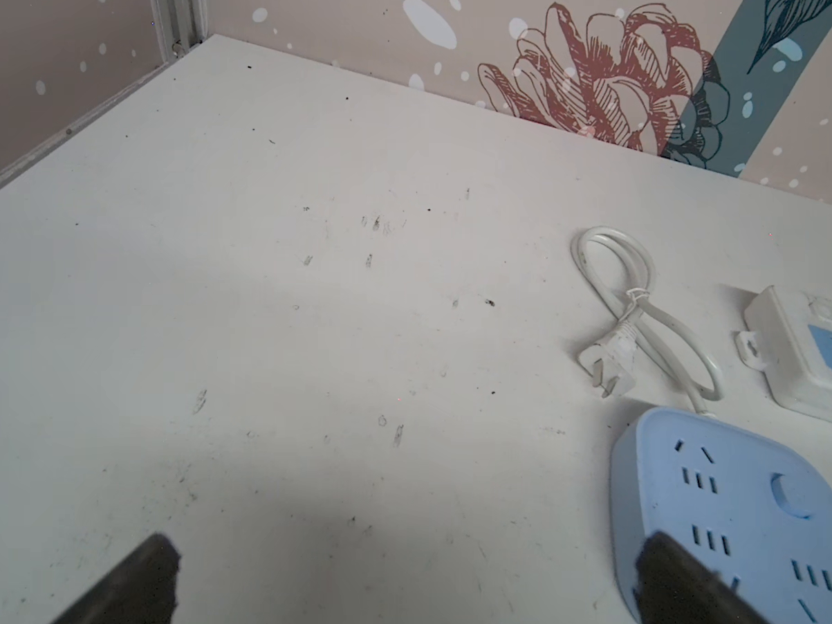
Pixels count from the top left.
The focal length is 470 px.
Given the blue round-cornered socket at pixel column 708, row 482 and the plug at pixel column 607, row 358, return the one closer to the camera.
blue round-cornered socket
